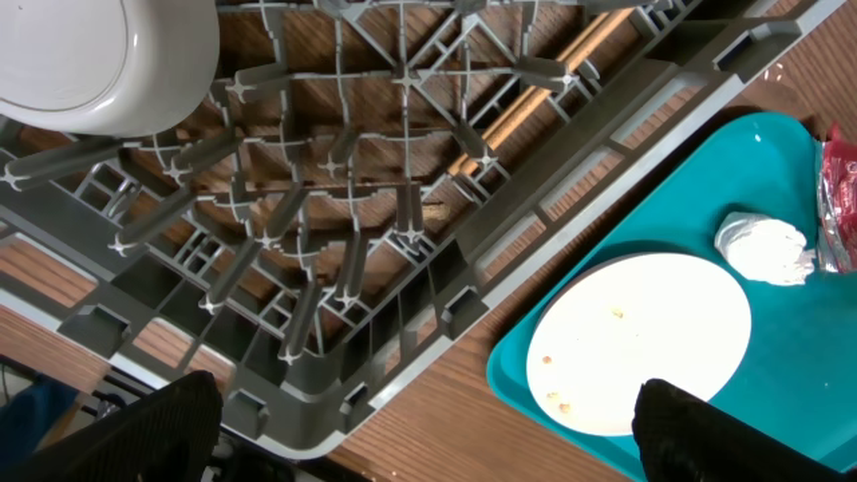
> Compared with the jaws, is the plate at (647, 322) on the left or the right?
Right for the plate at (647, 322).
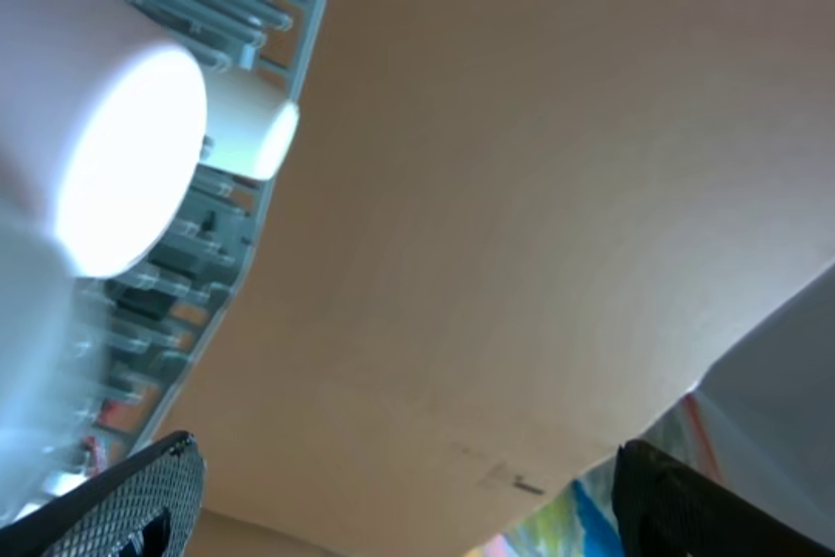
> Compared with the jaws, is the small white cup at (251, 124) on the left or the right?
Left for the small white cup at (251, 124).
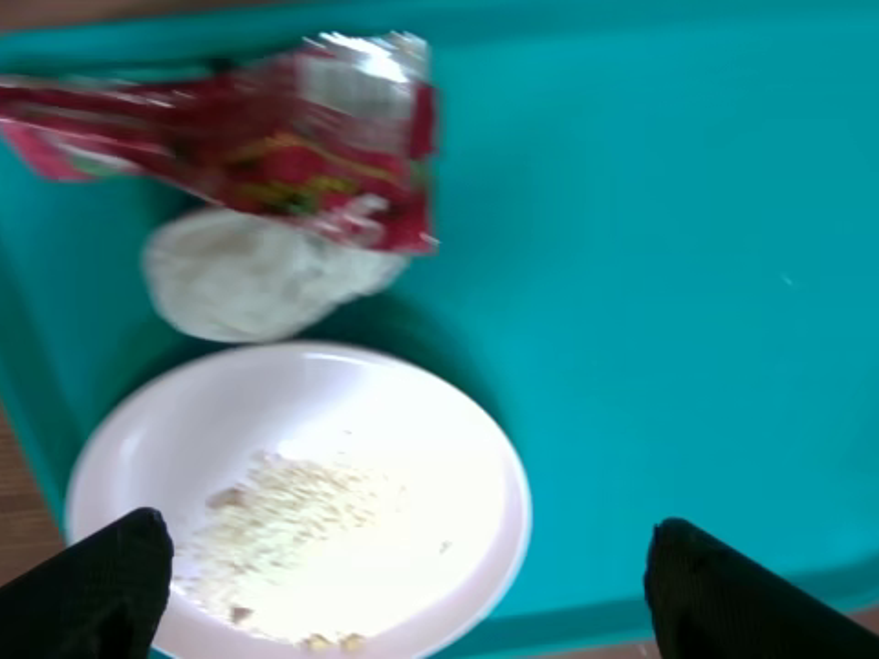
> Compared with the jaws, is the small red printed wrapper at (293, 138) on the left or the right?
Left for the small red printed wrapper at (293, 138).
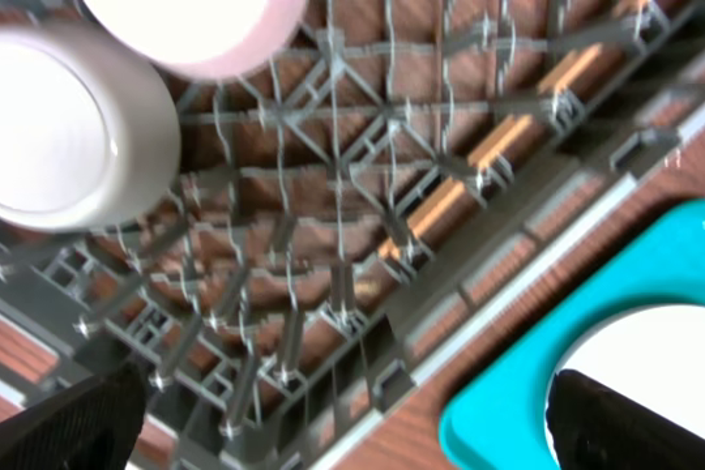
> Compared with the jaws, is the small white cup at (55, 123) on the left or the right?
Left for the small white cup at (55, 123).
